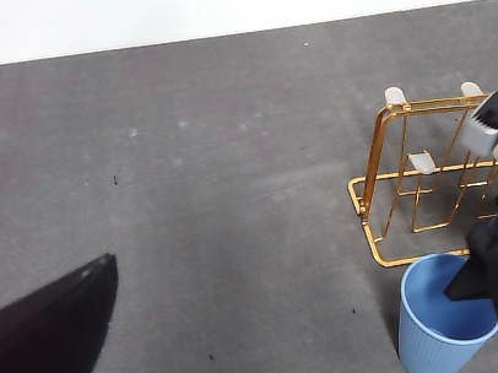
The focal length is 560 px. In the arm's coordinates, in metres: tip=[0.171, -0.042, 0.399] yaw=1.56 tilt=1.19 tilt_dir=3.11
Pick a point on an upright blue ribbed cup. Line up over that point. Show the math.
Upright blue ribbed cup: pixel (445, 322)
Spot straight below the gripper: below the image
Gap right in the image ≈ 0.150 m
Gap up in the image ≈ 0.203 m
Image right, in the arm's axes = (cos(yaw), sin(yaw)) = (cos(1.56), sin(1.56)) = (0.011, 1.000)
Image up, in the arm's axes = (-sin(yaw), cos(yaw)) = (-1.000, 0.011)
Move = gap right × image right + gap up × image up = 0.150 × (0.011, 1.000) + 0.203 × (-1.000, 0.011) = (-0.201, 0.152) m
Goal = tip + move = (0.171, -0.042) + (-0.201, 0.152) = (-0.030, 0.110) m
Distance to move = √((-0.201)² + 0.152²) = 0.252 m
Lined up already (within 0.02 m)? 0.252 ≥ 0.02, so no
